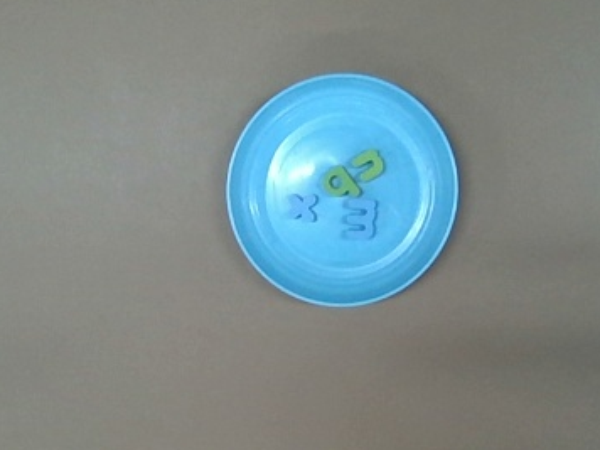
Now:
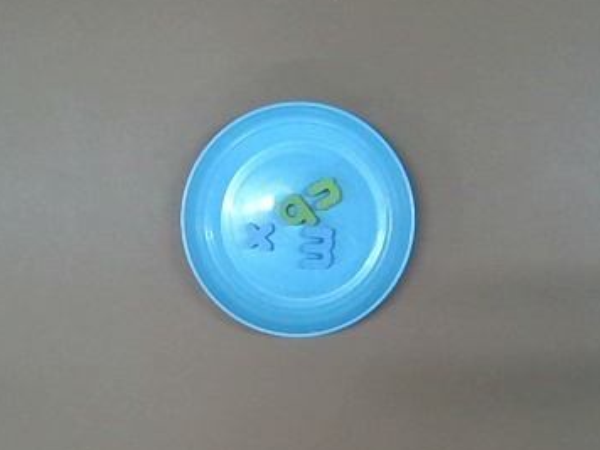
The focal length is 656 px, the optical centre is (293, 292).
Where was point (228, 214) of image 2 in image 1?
[272, 185]
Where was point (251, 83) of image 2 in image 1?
[297, 54]
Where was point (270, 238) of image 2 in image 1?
[314, 209]
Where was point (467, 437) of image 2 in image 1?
[504, 406]
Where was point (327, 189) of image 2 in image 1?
[371, 161]
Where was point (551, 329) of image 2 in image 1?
[592, 302]
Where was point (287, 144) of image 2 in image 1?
[331, 115]
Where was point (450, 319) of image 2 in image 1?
[491, 290]
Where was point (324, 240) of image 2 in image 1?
[367, 211]
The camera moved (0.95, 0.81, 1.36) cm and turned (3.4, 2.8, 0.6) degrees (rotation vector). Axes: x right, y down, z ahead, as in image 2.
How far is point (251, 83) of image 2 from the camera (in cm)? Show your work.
Same point in image 1: (297, 54)
Lens distortion: small
Corrected for the turn = (297, 54) rotated by (-3.4, -2.8, -0.6) degrees = (263, 97)
Parallax in y = 97 − 83 = 14 px
Pixels from centre = 97 − 292 = -195 px
Depth = (focal length × move down − pixels from centre × move ahead) / parallax = (656 × 0.81 − (-195) × 1.36) / 14 = (531.36 − (-265.2)) / 14 = 796.56 / 14 = 56.9 cm
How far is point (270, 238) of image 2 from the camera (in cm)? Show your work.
Same point in image 1: (314, 209)
Lens distortion: small
Corrected for the turn = (314, 209) rotated by (-3.4, -2.8, -0.6) degrees = (281, 248)
Parallax in x = 281 − 270 = 11 px
Pixels from centre = 281 − 293 = -12 px
Depth = (focal length × move right − pixels from centre × move ahead) / parallax = (656 × 0.95 − (-12) × 1.36) / 11 = (623.2 − (-16.32)) / 11 = 639.52 / 11 = 58.1 cm
